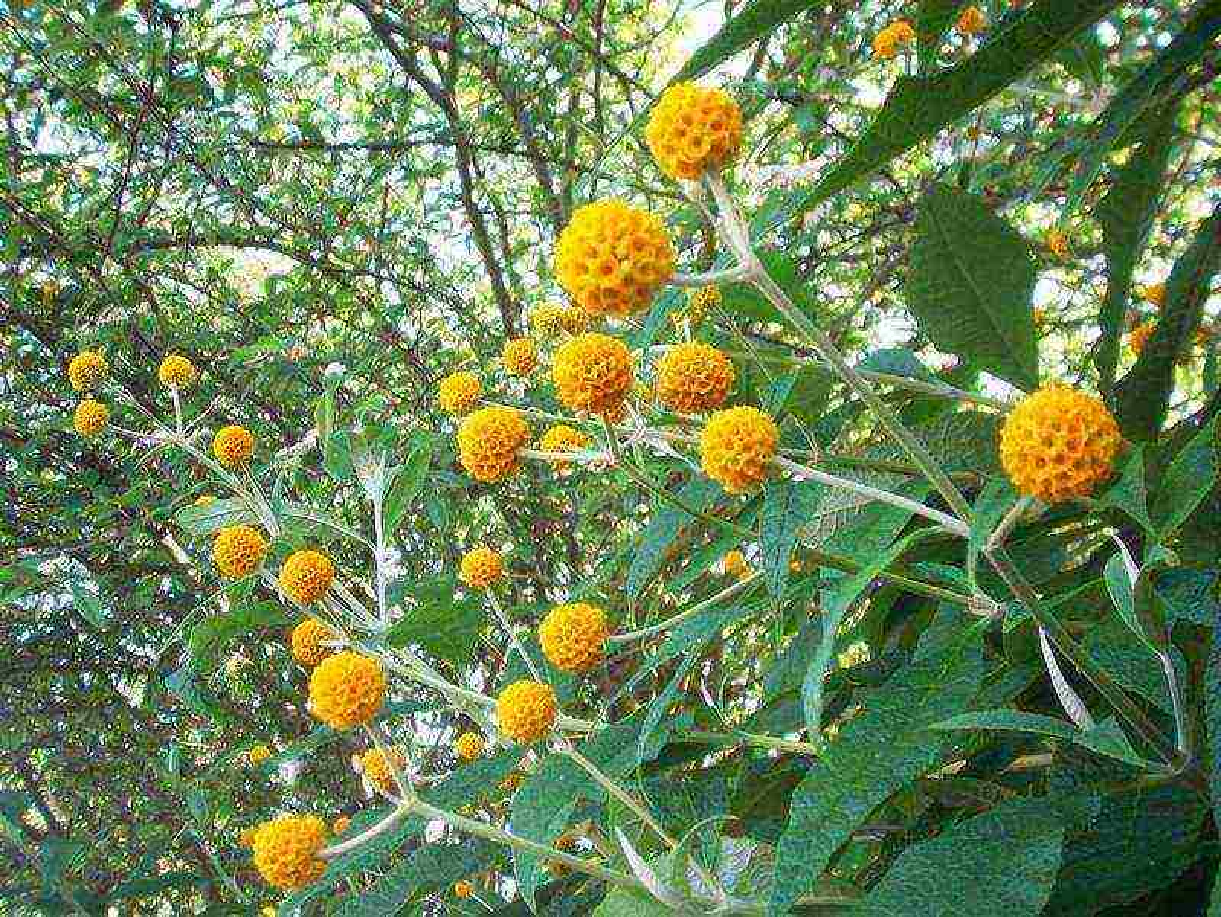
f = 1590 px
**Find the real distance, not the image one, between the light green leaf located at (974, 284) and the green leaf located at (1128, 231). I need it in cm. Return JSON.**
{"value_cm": 3.4}

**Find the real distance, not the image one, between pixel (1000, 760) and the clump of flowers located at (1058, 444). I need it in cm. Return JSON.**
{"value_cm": 10.8}

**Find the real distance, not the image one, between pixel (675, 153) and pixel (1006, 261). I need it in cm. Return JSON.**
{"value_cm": 7.2}

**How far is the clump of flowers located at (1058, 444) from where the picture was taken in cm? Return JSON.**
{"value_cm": 28.6}

